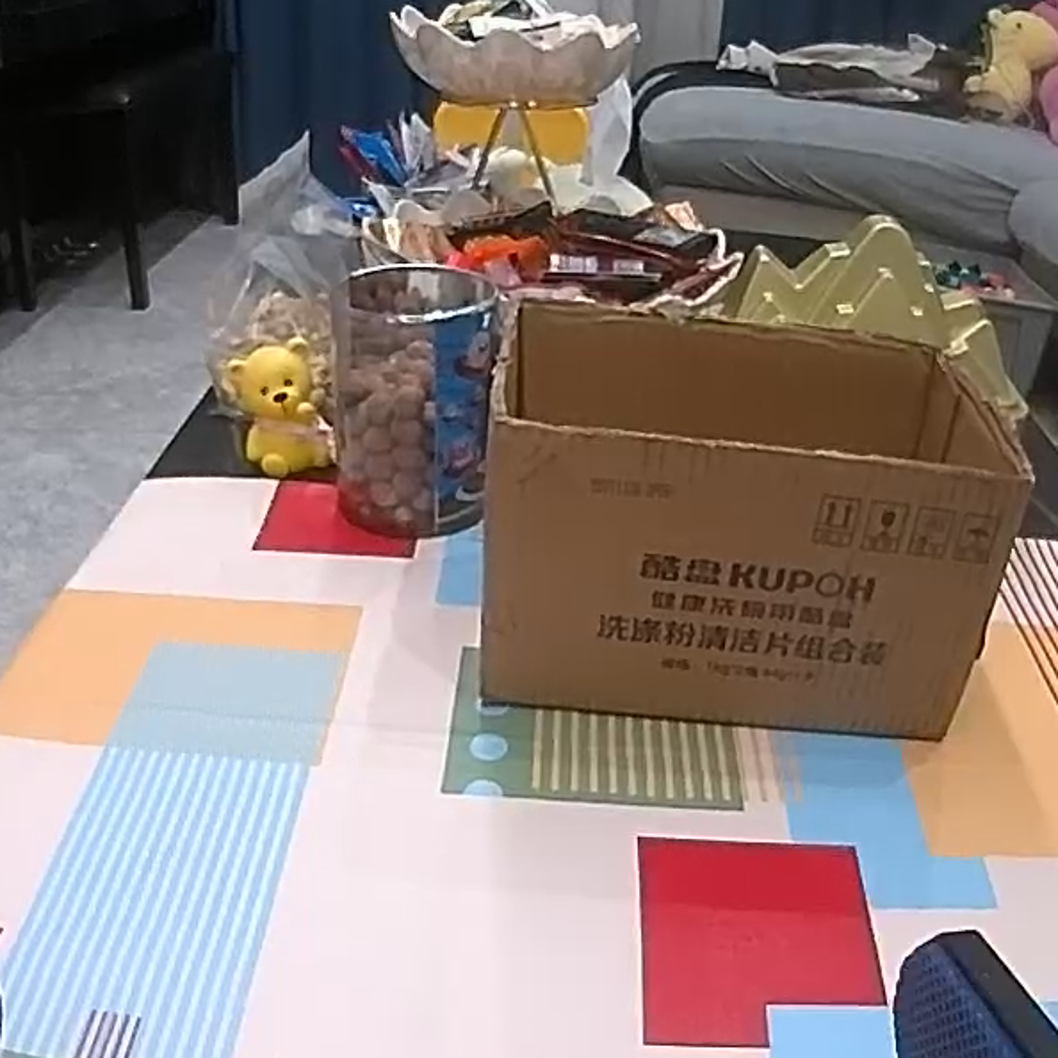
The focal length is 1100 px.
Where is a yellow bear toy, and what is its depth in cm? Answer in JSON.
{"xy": [285, 442], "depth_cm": 70.3}
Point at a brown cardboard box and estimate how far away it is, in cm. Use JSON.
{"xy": [731, 522], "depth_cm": 44.7}
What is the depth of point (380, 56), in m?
2.492
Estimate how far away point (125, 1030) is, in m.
0.371
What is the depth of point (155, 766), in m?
0.487
